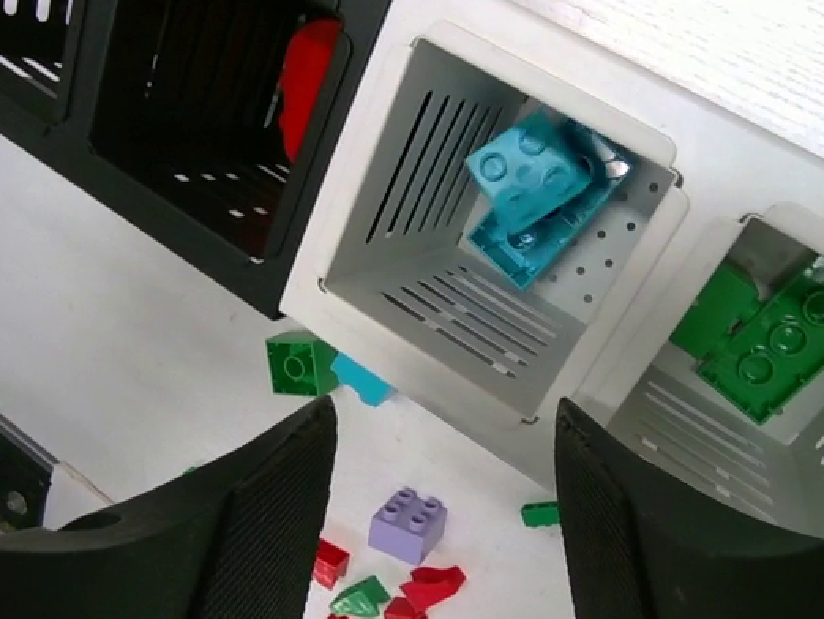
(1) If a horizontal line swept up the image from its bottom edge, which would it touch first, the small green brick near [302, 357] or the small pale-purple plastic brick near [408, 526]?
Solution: the small pale-purple plastic brick
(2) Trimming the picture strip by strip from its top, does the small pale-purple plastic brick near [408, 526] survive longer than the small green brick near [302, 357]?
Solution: yes
